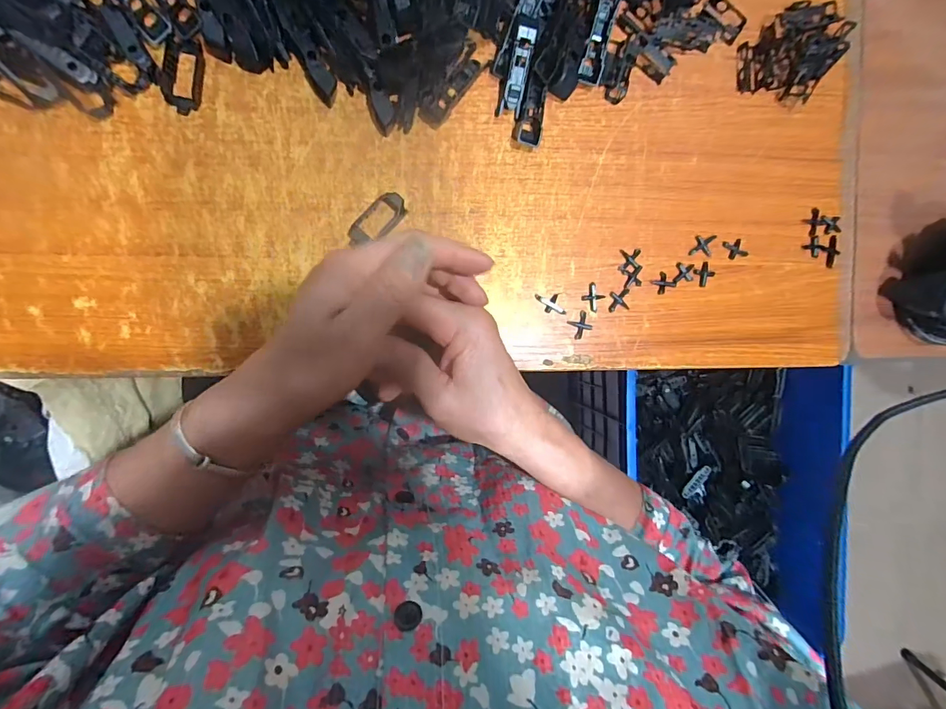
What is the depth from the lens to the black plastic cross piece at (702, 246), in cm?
37.2
